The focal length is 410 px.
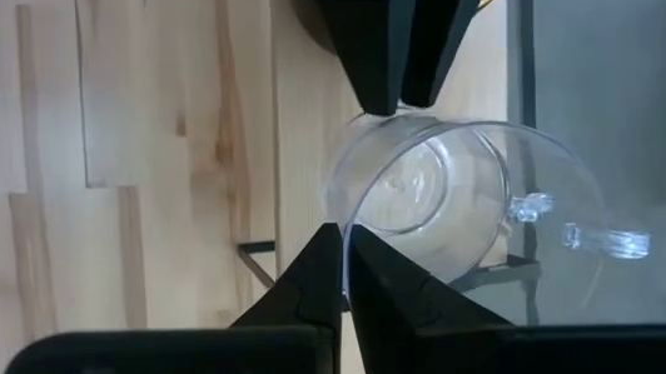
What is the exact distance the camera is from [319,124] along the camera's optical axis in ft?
0.905

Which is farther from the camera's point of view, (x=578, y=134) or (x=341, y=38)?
(x=578, y=134)

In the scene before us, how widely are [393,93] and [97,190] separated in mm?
325

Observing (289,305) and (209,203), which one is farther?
(209,203)

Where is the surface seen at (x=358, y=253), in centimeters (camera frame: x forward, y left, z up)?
(9.1, -0.6, -1.5)

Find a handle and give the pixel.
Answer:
(585, 238)

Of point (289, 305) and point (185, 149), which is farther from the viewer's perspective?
point (185, 149)

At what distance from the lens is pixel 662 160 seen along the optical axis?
199.1cm

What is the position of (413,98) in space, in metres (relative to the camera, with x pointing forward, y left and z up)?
(0.135, -0.026, 0.029)

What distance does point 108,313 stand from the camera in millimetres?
360

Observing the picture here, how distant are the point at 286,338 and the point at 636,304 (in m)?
2.445

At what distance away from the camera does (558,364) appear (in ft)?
0.123

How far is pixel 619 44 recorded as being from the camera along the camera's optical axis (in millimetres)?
1827

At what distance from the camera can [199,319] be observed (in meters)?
0.395

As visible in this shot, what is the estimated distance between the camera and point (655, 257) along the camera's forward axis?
2002 mm

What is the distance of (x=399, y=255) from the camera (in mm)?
87

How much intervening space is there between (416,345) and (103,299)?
376mm

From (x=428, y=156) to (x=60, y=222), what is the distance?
0.337 m
